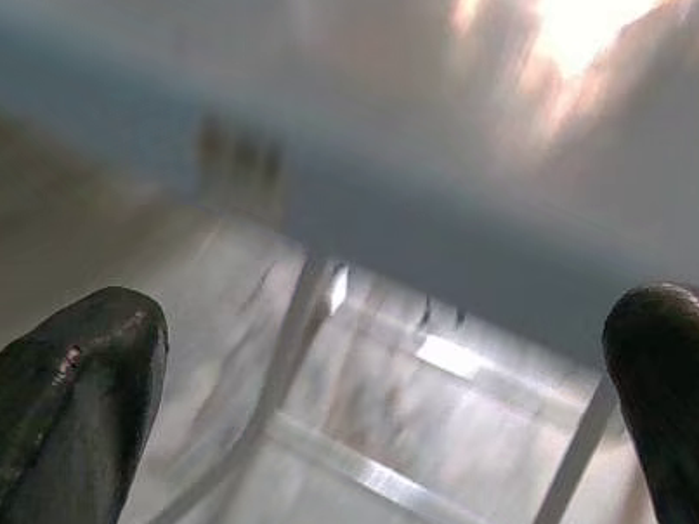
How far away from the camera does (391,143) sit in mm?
175

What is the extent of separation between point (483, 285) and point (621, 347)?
0.068m

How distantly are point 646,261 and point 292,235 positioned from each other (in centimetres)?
8.7

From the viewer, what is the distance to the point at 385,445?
0.991 meters

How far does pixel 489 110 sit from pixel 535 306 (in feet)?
0.191

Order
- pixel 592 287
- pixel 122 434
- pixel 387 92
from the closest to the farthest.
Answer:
pixel 122 434, pixel 592 287, pixel 387 92

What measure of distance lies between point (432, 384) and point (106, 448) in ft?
3.396

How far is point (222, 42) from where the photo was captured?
0.692ft

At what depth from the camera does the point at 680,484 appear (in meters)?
0.084

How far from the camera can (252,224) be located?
0.637ft

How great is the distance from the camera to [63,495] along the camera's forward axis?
0.068 m

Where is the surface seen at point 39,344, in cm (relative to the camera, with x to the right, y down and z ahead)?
(-3.4, 0.9, 7.5)

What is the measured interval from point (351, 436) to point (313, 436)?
0.054 metres

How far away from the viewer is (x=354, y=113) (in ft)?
0.605

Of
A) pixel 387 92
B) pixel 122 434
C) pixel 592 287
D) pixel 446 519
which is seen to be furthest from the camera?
pixel 446 519

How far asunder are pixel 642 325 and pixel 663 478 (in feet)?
0.064

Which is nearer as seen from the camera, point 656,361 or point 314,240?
point 656,361

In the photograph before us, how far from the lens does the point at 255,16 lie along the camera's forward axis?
0.745 feet

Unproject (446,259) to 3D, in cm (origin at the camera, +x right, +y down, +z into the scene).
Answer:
(2.3, -0.1, 16.9)

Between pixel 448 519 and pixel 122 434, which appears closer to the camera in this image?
pixel 122 434

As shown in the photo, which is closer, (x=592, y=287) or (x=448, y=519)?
(x=592, y=287)

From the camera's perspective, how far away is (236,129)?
18.2 cm

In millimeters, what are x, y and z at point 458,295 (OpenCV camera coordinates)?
(26, 8, 172)
